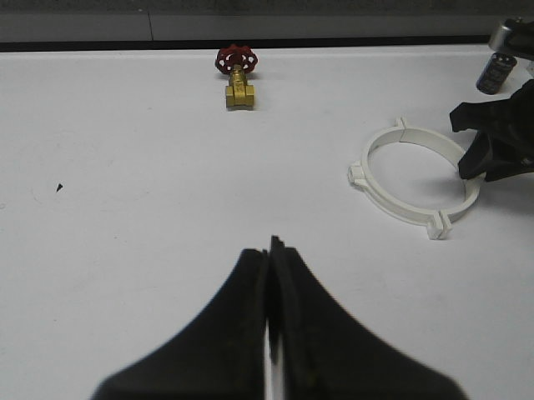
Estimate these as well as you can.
The span of the brass fitting from edge to edge is 3 cm.
The small black cylinder appears at a camera distance of 51 cm.
Looking through the camera, the brass fitting is about 48 cm away.
